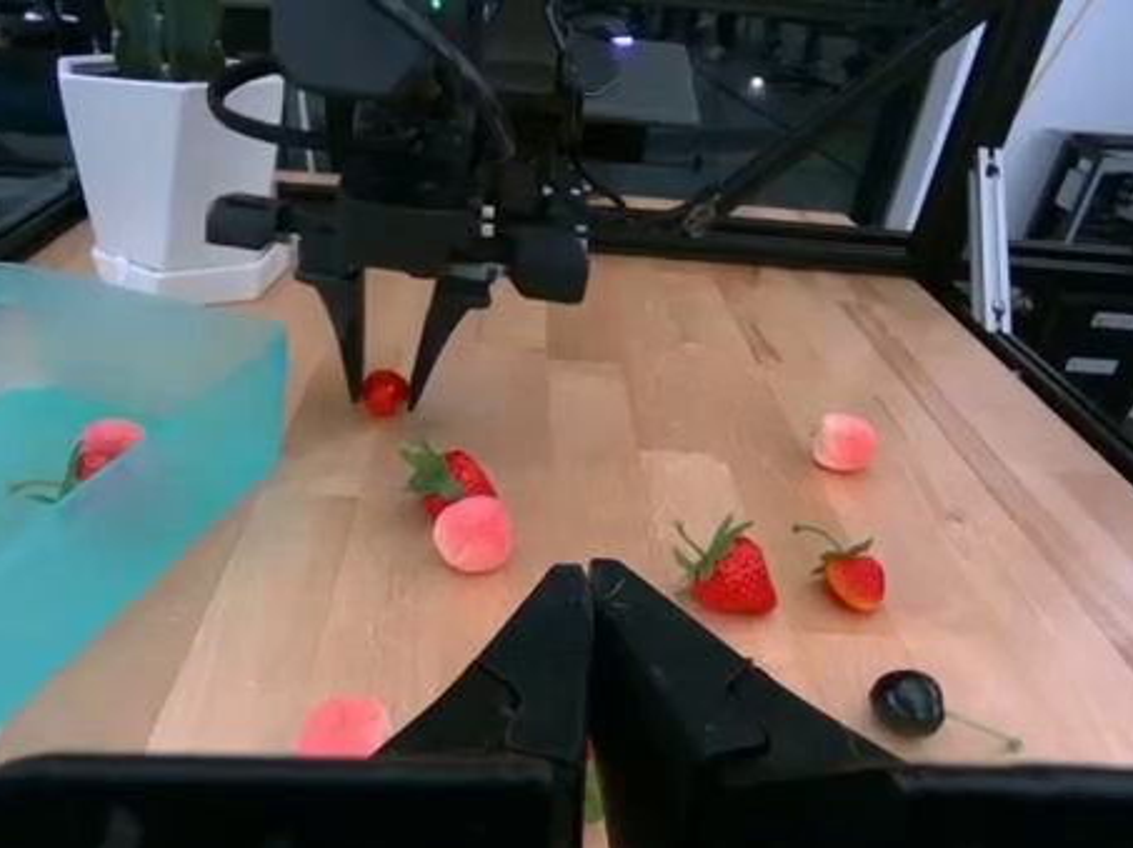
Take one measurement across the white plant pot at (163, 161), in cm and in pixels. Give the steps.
True size: about 12.1 cm
Opposite edges: (82, 189), (273, 161)
Apparent size = sqrt((273 - 82)^2 + (189 - 161)^2) = 193 px
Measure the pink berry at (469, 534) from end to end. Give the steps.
True size: about 3.3 cm
Opposite edges: (433, 534), (511, 534)
Apparent size = 511 - 433 = 78 px
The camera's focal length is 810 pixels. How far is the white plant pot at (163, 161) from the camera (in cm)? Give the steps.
Depth = focal length * true size / apparent size = 810 * 12.1 / 193 = 50.8 cm
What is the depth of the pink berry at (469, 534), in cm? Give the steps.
Depth = focal length * true size / apparent size = 810 * 3.3 / 78 = 34.3 cm
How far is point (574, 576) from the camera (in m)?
0.098
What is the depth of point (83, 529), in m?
0.277
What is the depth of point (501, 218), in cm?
40.7
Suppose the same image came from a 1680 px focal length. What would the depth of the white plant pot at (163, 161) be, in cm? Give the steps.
Depth = focal length * true size / apparent size = 1680 * 12.1 / 193 = 105.3 cm
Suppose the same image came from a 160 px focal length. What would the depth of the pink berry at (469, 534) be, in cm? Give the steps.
Depth = focal length * true size / apparent size = 160 * 3.3 / 78 = 6.8 cm
